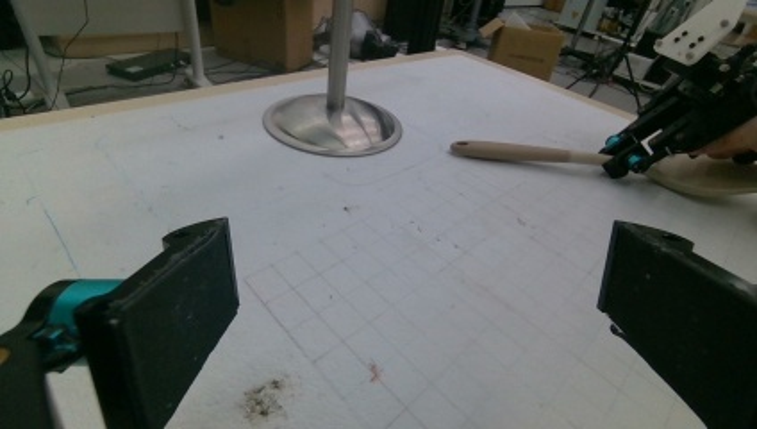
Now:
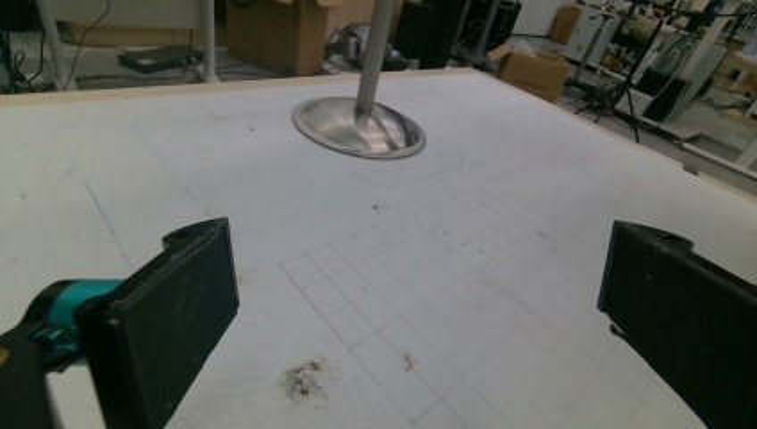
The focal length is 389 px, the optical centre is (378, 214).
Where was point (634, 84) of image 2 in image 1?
[633, 48]
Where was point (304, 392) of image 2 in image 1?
[264, 413]
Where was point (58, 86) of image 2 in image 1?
[47, 102]
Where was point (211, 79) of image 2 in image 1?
[200, 81]
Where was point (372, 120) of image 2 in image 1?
[347, 116]
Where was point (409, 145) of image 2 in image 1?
[385, 139]
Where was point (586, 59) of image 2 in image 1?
[582, 26]
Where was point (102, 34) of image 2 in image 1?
[88, 45]
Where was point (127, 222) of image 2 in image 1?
[87, 248]
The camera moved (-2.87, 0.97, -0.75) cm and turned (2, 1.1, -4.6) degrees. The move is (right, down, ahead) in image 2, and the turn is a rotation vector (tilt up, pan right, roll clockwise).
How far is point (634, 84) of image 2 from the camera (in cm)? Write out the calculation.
Match in image 1: (633, 48)
Lens distortion: small
Corrected for the turn = (633, 48) rotated by (-2, -1.1, 4.6) degrees = (631, 86)
Parallax in x = 631 - 634 = -3 px, too small to triangulate
Depth by eye ~ 319.5 cm
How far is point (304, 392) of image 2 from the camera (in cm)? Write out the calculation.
Match in image 1: (264, 413)
Lens distortion: small
Corrected for the turn = (264, 413) rotated by (-2, -1.1, 4.6) degrees = (237, 421)
Parallax in x = 237 - 304 = -67 px
Pixels from centre = 237 - 378 = -141 px
Depth = (focal length * move right - pixels from centre * move ahead) / parallax = (389 * (-2.87) - (-141) * (-0.75)) / (-67) = (-1116.43 - 105.75) / (-67) = -1222.18 / (-67) = 18.2 cm
